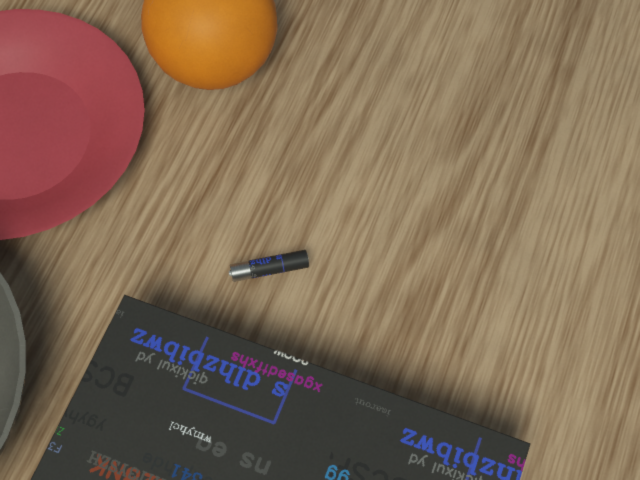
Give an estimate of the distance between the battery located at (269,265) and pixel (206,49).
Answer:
0.128 m.
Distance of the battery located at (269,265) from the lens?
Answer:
0.594 m.
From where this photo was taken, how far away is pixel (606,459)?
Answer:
0.556 m.
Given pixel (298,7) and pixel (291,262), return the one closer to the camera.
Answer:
Pixel (291,262).
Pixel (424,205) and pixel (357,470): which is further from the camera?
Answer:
Pixel (424,205).
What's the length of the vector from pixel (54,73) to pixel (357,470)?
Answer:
0.318 m.
